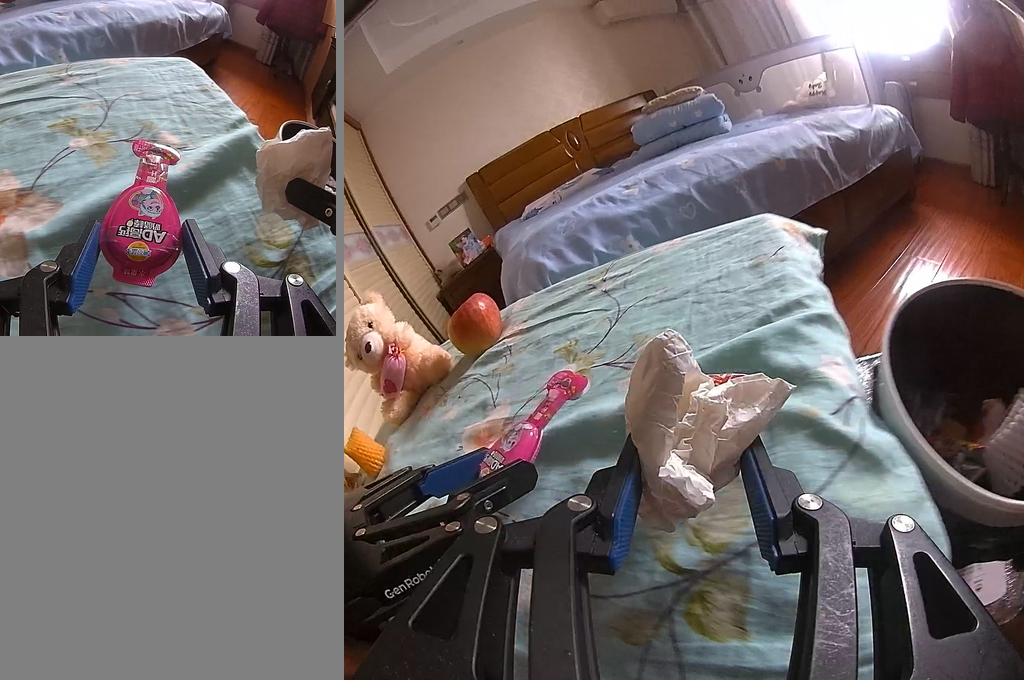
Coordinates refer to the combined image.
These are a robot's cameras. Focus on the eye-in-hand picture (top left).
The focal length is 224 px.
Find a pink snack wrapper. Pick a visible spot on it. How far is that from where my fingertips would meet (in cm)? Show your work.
Where the fingertips would meet: at (138, 226), depth: about 13.1 cm
Pink snack wrapper: at (143, 220), depth: about 11.4 cm
Forward = object depth - fingertip depth = 11.4 - 13.1 = -1.7 cm
Right of the fingertips: about 0.3 cm
Down from the fingertips: about -0.8 cm
Total distance = sqrt(forward^2 + right^2 + down^2) = sqrt((-1.7)^2 + 0.3^2 + (-0.8)^2) = 1.9 cm
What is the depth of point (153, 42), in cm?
74.5
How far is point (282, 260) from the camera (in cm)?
13.7
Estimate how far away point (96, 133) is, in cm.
22.8
